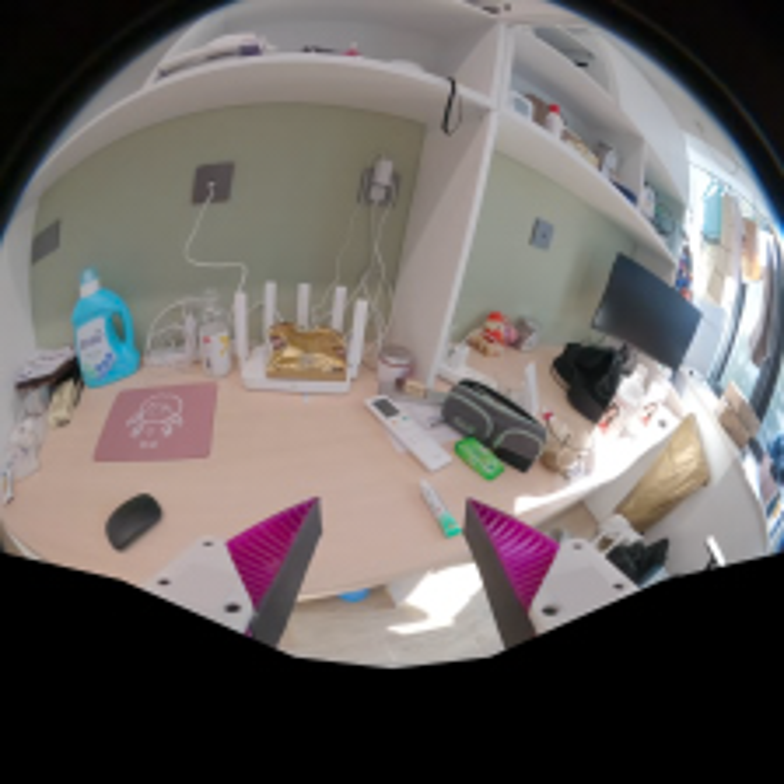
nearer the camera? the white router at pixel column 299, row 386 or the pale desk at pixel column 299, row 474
Closer: the pale desk
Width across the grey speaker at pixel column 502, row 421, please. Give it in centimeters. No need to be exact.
roughly 9 centimeters
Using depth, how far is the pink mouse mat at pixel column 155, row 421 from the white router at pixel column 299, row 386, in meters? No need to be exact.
Roughly 0.30 meters in a straight line.
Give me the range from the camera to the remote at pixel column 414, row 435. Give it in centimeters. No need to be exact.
52 centimeters, roughly.
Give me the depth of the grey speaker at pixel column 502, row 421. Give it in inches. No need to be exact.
Depth: 19 inches.
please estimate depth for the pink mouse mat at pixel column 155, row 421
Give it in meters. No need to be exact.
Somewhere near 0.43 meters.
